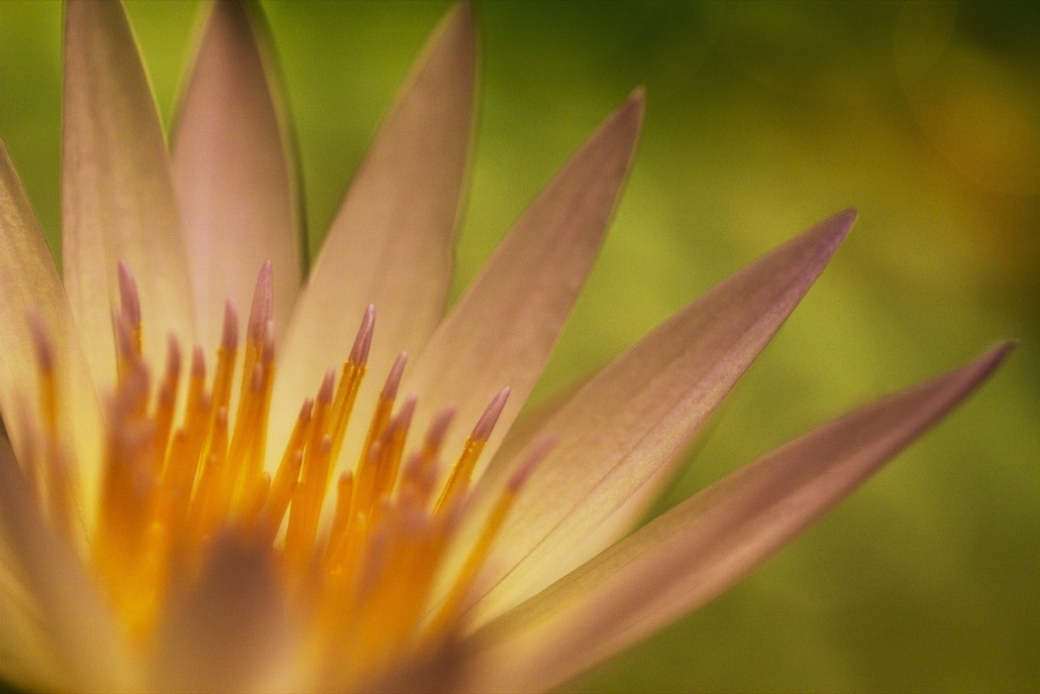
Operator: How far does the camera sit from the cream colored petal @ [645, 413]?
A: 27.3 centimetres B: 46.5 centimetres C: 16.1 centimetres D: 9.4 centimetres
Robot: D
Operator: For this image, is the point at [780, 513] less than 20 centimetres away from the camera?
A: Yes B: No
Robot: A
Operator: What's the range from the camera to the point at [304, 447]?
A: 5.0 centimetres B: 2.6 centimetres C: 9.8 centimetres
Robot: C
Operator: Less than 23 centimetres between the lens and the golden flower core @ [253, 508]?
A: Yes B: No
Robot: A
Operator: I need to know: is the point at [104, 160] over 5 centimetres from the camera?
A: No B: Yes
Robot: B
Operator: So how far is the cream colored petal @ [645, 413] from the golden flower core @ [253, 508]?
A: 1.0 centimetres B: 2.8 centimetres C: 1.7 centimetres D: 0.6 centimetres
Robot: B
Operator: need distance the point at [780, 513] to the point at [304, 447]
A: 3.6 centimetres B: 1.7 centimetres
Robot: A
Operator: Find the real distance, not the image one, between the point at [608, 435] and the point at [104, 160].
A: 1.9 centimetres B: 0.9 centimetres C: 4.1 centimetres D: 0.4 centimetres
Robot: C
